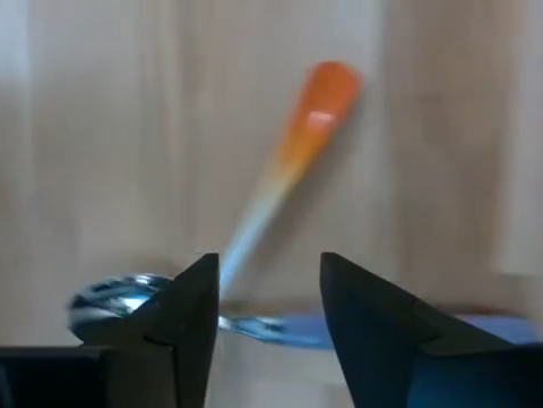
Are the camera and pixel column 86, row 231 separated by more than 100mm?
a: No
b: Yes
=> b
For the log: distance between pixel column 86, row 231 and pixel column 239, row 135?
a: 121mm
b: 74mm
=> b
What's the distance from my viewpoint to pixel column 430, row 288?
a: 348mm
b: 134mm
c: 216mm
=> b
